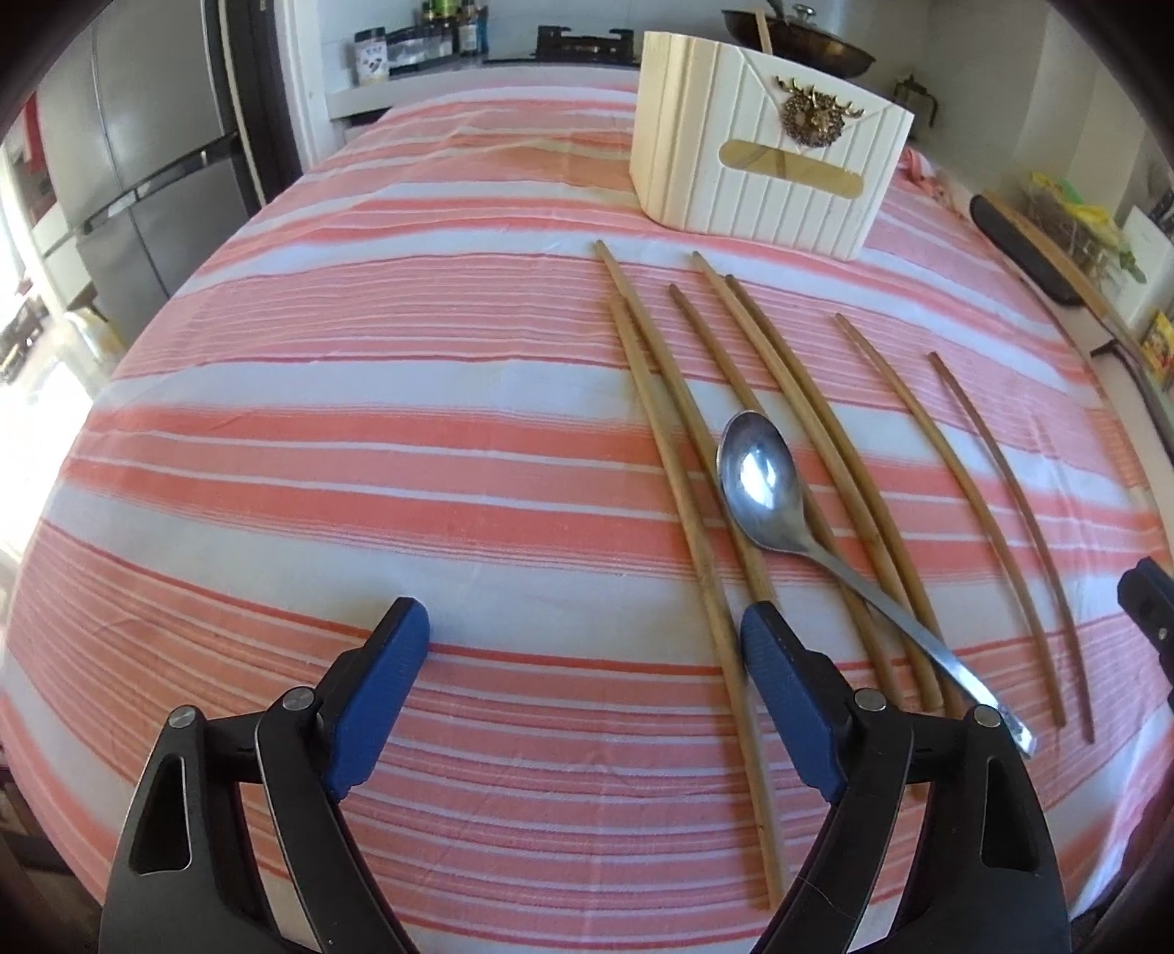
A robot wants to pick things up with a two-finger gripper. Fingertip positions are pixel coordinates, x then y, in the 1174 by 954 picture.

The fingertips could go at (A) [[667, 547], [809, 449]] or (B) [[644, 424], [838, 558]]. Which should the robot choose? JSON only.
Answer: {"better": "A", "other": "slips"}

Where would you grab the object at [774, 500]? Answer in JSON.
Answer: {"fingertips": [[687, 538], [806, 466]]}

